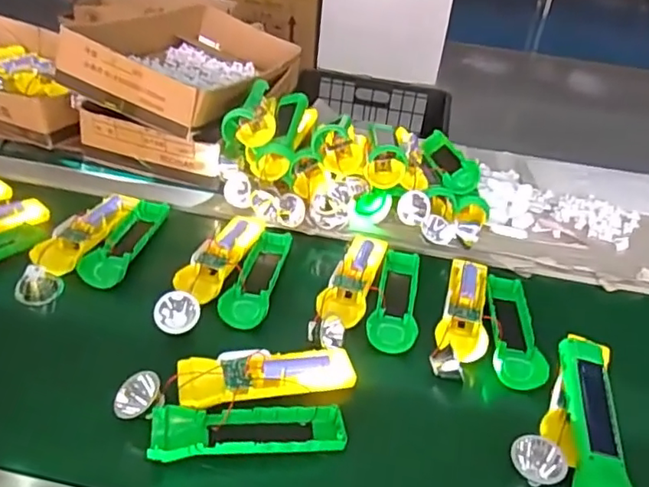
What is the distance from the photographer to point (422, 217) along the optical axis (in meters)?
0.749

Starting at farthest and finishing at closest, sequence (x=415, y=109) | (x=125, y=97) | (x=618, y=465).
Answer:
1. (x=415, y=109)
2. (x=125, y=97)
3. (x=618, y=465)

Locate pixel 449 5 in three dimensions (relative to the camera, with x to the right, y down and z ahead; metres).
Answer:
(0.553, -1.050, 2.561)

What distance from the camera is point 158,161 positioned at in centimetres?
79.1

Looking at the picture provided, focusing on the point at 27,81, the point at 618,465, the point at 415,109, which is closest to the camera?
the point at 618,465

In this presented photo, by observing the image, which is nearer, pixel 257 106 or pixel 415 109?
pixel 257 106

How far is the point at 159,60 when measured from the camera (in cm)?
92.9

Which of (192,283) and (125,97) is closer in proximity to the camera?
(192,283)

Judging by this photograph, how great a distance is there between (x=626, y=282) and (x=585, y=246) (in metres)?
0.075

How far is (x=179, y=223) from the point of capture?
78.1 centimetres

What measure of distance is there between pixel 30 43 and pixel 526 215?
0.865m

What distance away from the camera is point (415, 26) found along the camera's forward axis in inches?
105.28

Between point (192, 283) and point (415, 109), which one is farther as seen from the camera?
point (415, 109)

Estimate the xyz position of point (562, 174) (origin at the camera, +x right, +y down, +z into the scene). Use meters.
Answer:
(0.380, -0.110, 0.924)

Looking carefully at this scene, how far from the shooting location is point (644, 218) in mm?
832

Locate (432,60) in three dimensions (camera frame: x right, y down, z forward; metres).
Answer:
(0.509, -0.864, 2.742)

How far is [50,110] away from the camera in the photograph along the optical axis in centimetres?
81.6

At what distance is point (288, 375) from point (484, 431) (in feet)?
0.655

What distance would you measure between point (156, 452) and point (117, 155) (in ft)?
1.567

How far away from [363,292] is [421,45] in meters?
2.338

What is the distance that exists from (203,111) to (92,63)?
0.151m

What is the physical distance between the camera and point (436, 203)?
78.8cm

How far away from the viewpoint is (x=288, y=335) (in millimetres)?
735
